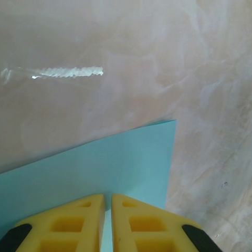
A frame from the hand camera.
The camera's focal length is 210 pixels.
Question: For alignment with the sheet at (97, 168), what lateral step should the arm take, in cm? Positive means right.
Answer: -0.4

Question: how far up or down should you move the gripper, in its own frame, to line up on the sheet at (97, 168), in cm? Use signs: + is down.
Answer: -2.0

